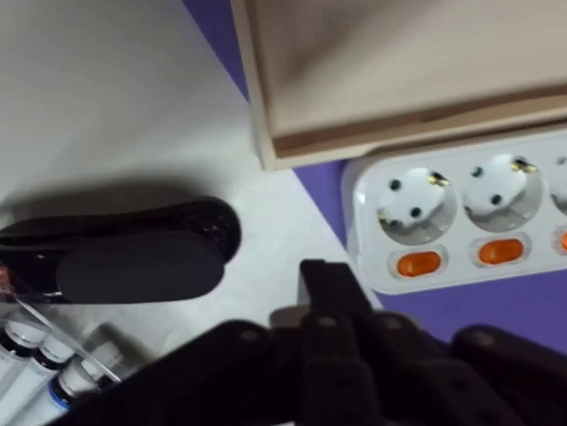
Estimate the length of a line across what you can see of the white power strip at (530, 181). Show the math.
Actual span ≈ 7.5 cm
Edges: (523, 130), (545, 272)
Span in the image = √((545 - 523)² + (272 - 130)²) = 144 px
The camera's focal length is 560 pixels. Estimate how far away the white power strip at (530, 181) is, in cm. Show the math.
Distance from the camera = focal length × actual span / span in the image = 560 × 7.5 / 144 = 29.2 cm
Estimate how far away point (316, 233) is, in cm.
32.4
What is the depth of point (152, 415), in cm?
9.5
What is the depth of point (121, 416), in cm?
9.4
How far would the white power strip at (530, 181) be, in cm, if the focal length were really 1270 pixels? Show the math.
Distance from the camera = focal length × actual span / span in the image = 1270 × 7.5 / 144 = 66.1 cm
